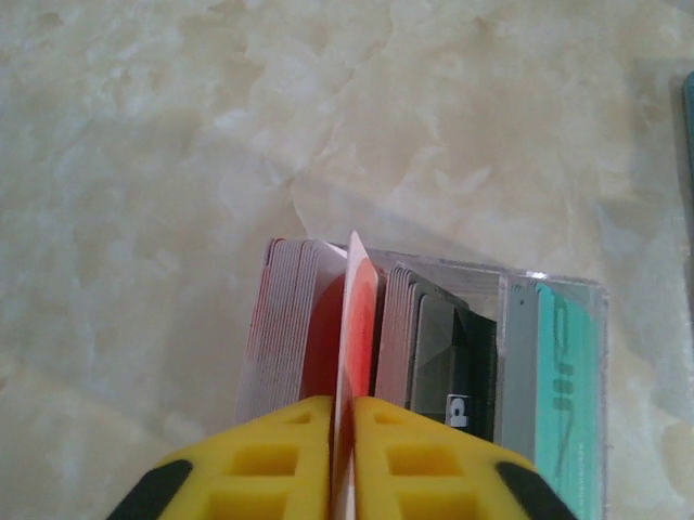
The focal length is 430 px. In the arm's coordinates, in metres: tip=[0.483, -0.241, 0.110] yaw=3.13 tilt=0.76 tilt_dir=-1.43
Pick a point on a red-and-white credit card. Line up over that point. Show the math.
Red-and-white credit card: at (360, 314)
Going straight down, the gripper lands at: (374, 407)
Gap right in the picture: about 0.004 m
Gap up in the picture: about 0.024 m
Picture right, in the arm's axes = (cos(yaw), sin(yaw)) = (cos(3.13), sin(3.13)) = (-1.000, 0.012)
Picture up, in the arm's axes = (-sin(yaw), cos(yaw)) = (-0.012, -1.000)
Move = gap right * picture right + gap up * picture up = 0.004 * (-1.000, 0.012) + 0.024 * (-0.012, -1.000) = (-0.004, -0.024) m
New position = tip + move = (0.483, -0.241) + (-0.004, -0.024) = (0.479, -0.265) m
Distance to move = sqrt((-0.004)^2 + (-0.024)^2) = 0.024 m
Lined up before the move (within 0.02 m)? 0.024 >= 0.02, so no
